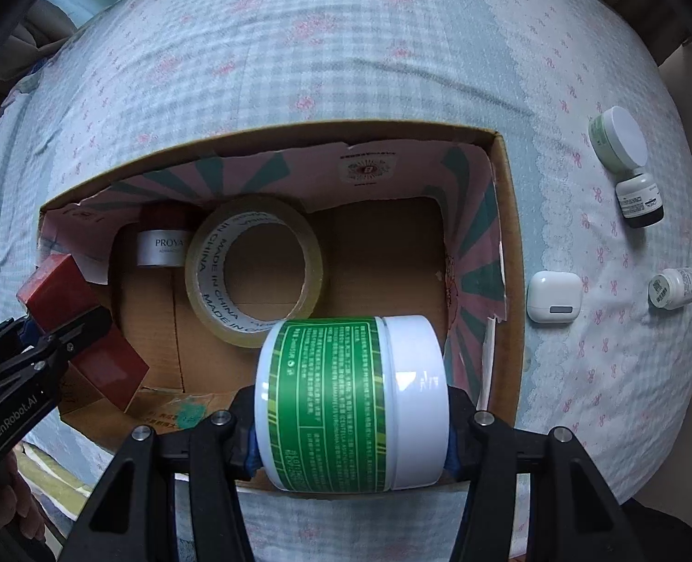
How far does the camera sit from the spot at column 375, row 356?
8.6 centimetres.
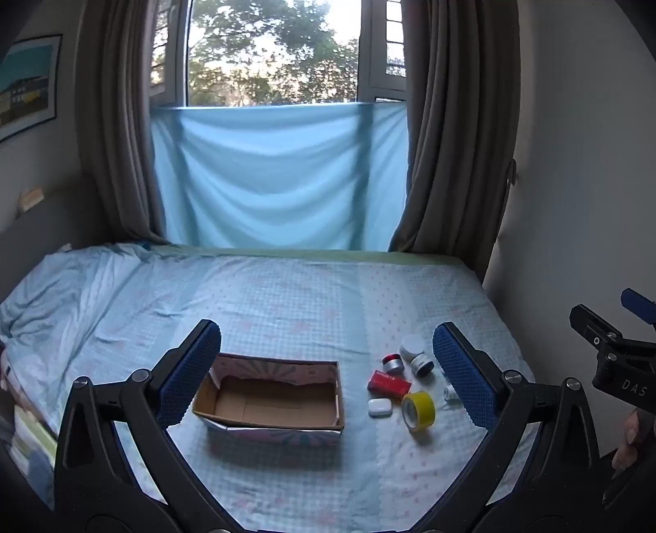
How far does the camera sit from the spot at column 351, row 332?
70.7 centimetres.
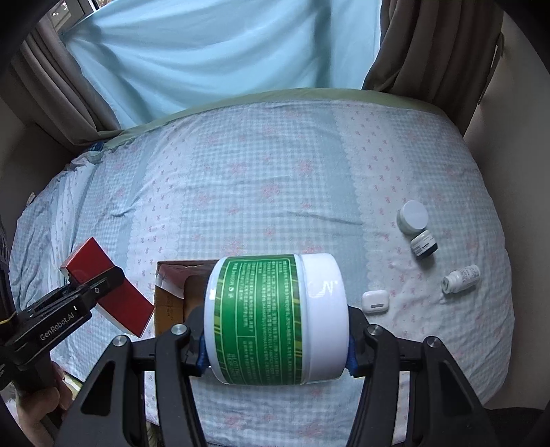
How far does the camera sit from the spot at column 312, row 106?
53.7 centimetres.
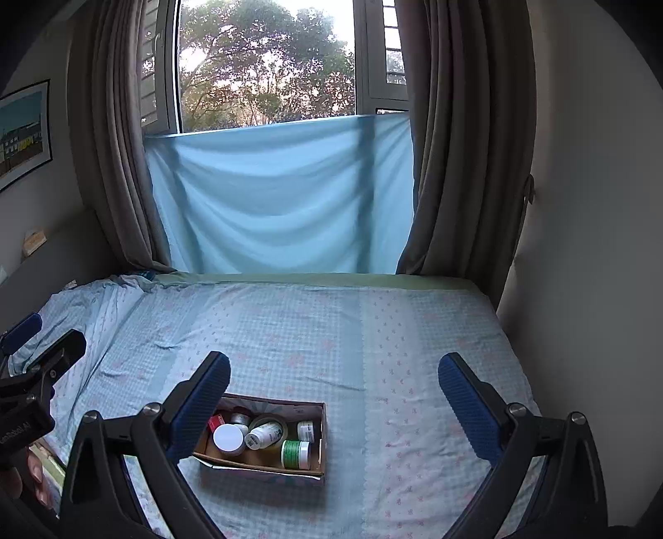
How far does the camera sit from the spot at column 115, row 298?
80.1 centimetres.
